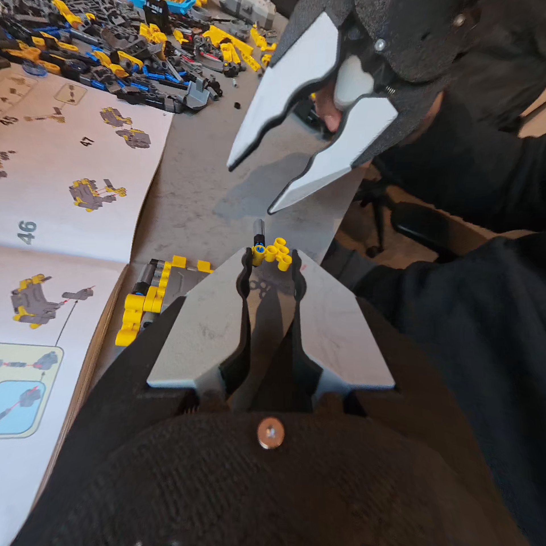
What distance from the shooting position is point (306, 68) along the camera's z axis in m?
0.14

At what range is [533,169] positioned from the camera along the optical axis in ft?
0.85

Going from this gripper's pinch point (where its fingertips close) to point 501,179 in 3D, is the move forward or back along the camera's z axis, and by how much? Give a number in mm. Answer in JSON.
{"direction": "forward", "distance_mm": 120}

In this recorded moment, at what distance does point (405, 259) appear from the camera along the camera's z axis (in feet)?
4.54

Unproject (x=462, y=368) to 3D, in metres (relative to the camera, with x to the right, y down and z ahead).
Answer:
(0.132, 0.066, 0.160)

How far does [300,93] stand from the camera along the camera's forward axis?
0.15 m

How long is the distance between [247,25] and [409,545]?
650 mm

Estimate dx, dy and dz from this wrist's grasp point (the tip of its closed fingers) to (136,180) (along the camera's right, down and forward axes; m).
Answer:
(-0.101, -0.054, 0.017)

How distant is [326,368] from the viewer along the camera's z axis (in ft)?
0.22

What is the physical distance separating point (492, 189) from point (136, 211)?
1.265ft

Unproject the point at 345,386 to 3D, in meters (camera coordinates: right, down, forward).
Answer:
(0.020, 0.031, 0.063)

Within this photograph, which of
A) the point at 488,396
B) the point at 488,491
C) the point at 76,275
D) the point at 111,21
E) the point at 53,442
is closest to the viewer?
the point at 488,491

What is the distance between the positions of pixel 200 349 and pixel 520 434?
183 mm

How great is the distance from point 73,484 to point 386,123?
0.20 meters

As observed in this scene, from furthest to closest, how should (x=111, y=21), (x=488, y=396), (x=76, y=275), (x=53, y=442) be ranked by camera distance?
(x=111, y=21)
(x=488, y=396)
(x=76, y=275)
(x=53, y=442)

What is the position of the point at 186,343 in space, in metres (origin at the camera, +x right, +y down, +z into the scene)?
(-0.028, 0.023, 0.074)

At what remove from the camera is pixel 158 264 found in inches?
5.53

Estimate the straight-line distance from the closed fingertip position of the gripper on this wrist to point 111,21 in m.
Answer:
0.36

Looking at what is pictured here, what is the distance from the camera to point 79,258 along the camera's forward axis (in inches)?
5.30

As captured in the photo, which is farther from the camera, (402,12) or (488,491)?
(402,12)

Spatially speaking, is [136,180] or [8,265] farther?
[136,180]

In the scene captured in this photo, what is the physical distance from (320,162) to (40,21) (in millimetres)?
315

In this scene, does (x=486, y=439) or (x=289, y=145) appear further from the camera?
(x=289, y=145)

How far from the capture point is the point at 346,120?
0.15 metres

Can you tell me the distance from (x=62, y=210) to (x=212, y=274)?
0.11m

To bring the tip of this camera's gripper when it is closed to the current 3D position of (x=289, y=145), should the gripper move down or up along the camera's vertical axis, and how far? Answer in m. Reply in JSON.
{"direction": "up", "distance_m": 0.143}

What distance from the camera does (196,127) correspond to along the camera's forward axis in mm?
238
